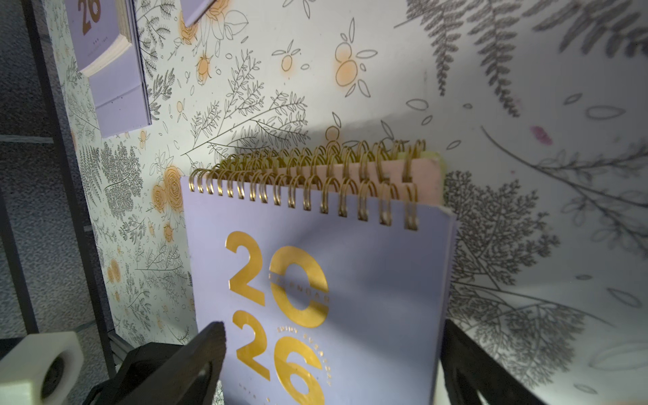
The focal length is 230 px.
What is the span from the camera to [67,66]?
371 mm

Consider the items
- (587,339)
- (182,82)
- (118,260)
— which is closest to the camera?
(587,339)

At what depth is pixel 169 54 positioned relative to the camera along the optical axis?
20.7cm

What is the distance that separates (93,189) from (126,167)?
166mm

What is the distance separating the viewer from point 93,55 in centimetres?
27.0

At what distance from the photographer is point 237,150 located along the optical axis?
0.576 feet

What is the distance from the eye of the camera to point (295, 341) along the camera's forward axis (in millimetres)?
110

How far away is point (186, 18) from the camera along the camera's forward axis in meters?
0.181

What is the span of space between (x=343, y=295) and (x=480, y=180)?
7.3cm

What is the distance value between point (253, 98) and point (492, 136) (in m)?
0.143

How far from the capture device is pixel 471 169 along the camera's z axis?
0.097 m

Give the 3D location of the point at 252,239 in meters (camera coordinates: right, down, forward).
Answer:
(-0.037, 0.017, 0.114)

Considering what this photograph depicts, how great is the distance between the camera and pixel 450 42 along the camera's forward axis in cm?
9.5

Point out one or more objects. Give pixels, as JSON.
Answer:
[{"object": "peach calendar", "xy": [421, 175]}]

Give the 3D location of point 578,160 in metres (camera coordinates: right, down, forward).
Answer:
(0.089, -0.015, 0.080)

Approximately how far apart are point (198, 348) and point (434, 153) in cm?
11.9

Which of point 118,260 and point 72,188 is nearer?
point 118,260

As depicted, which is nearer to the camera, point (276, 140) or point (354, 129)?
point (354, 129)
